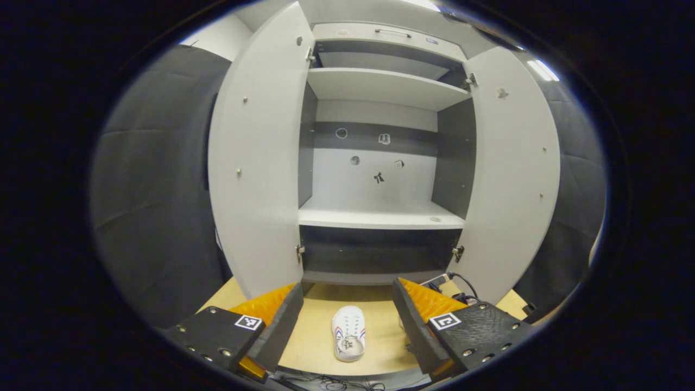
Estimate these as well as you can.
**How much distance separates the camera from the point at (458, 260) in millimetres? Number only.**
434

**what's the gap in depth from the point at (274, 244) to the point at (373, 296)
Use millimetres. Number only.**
218

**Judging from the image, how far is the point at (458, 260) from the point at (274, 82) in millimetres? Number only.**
693

